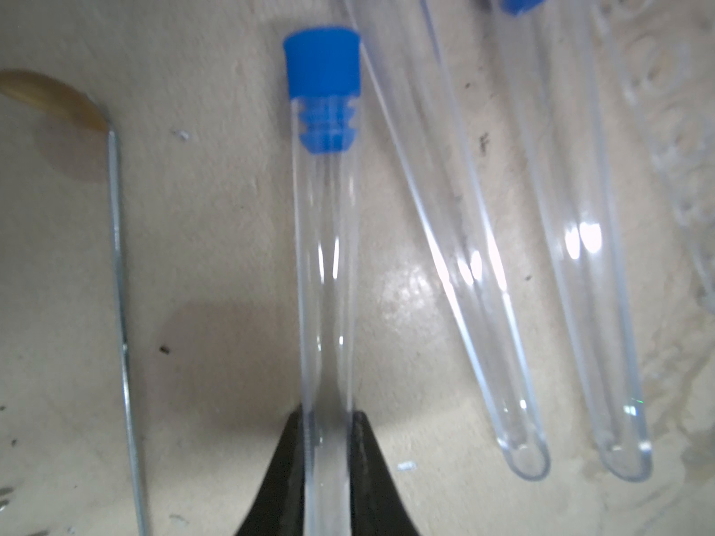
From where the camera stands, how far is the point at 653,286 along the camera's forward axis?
102mm

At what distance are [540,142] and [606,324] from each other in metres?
0.061

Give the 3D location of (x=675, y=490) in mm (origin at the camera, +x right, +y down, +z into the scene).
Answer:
(124, 81, 134)

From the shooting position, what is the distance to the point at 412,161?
0.078m

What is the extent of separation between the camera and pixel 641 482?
12.9 cm

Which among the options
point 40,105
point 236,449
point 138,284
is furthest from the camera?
point 236,449

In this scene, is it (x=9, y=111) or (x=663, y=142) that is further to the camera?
(x=663, y=142)

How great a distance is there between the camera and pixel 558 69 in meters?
0.078

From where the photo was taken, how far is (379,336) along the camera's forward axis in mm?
92

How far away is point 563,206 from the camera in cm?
8.9

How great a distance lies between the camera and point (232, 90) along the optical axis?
6.6 centimetres

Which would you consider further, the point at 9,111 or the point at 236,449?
the point at 236,449

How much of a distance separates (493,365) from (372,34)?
0.311 feet

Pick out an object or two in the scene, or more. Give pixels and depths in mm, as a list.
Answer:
- spoon-tipped rod [118, 278]: 74 mm

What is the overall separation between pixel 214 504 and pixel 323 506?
0.038 metres

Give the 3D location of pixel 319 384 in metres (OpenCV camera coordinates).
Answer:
(-0.012, 0.033, 0.092)

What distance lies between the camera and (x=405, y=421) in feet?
0.339

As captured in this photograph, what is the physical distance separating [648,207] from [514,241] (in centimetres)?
4.0
